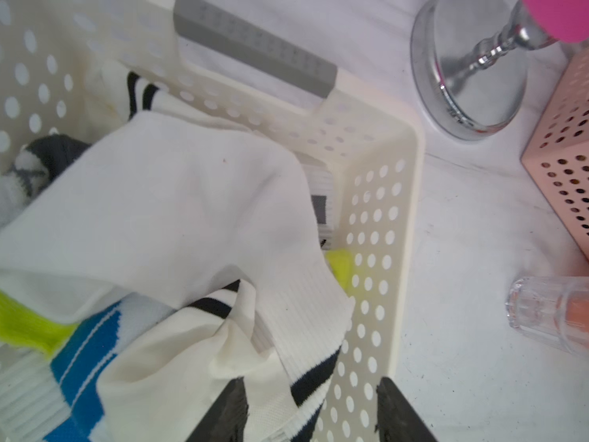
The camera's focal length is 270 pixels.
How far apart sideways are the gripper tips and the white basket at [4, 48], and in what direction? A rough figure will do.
Left by 5 inches.
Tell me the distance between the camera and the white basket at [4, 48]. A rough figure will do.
4 inches.
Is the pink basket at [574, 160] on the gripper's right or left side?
Right.
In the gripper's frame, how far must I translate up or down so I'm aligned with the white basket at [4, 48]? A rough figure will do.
Up by 4 inches.
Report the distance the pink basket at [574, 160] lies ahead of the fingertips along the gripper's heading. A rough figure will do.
9 inches.
